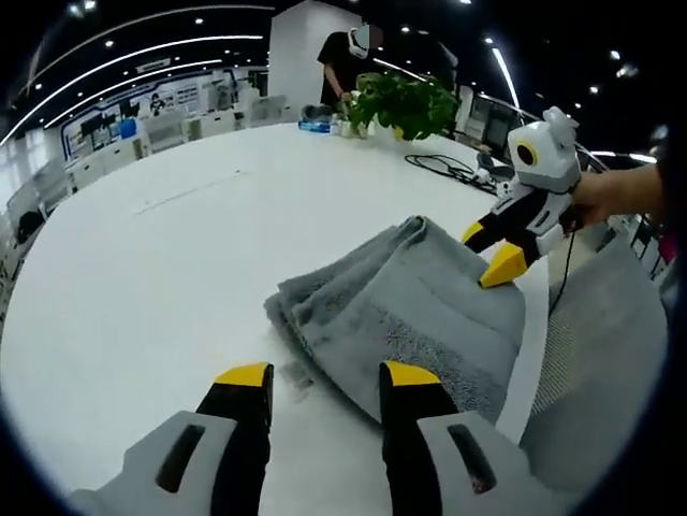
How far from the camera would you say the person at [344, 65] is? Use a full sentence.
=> The depth of the person at [344, 65] is 1.212 metres.
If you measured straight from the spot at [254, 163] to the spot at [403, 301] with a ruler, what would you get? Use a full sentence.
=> Going straight from the spot at [254, 163] to the spot at [403, 301] covers 0.469 metres.
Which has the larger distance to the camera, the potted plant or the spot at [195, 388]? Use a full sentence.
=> In this photo, of the potted plant and the spot at [195, 388], the more distant one is the potted plant.
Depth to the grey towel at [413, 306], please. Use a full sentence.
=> From the lens, the grey towel at [413, 306] is about 0.153 metres away.
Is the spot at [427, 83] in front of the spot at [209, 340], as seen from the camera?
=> No.
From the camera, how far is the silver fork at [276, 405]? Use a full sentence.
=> There isn't a silver fork in this view.
